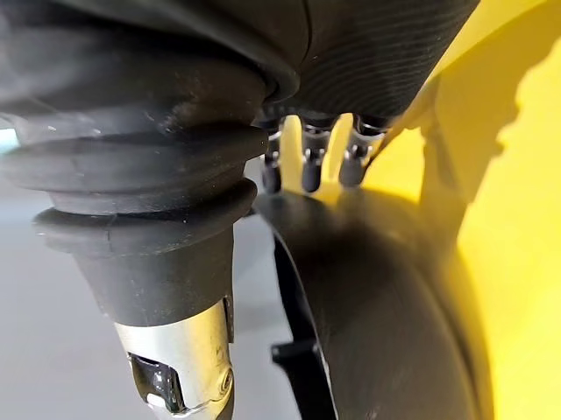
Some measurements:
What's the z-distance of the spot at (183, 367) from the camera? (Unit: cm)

about 7.9 cm

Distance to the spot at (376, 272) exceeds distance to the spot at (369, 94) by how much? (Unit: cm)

about 4.0 cm

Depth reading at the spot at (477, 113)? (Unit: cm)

about 14.7 cm

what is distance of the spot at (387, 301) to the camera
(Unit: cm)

about 11.7 cm

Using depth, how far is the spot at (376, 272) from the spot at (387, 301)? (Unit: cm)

about 1.3 cm

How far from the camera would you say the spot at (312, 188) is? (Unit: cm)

about 19.2 cm

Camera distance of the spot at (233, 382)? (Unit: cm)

about 10.0 cm

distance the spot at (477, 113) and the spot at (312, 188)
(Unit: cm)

about 10.3 cm

